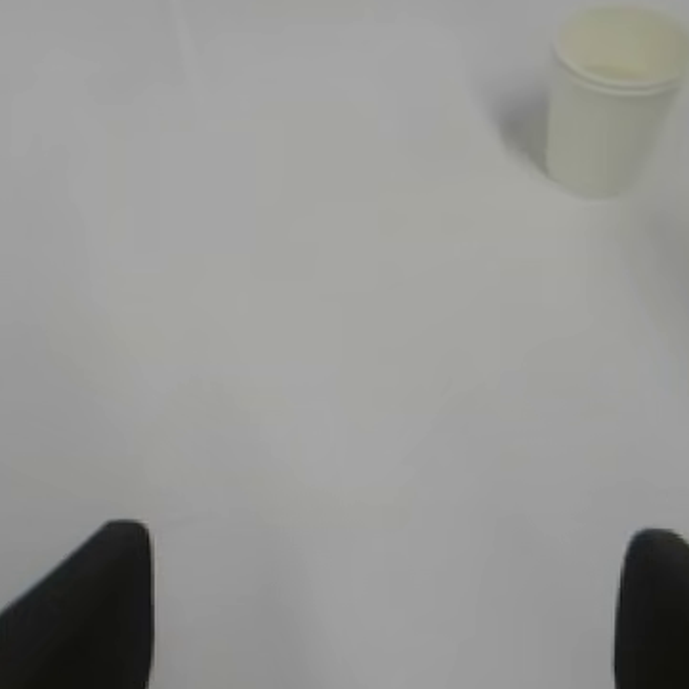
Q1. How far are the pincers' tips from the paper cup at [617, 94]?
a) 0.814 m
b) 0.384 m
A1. b) 0.384 m

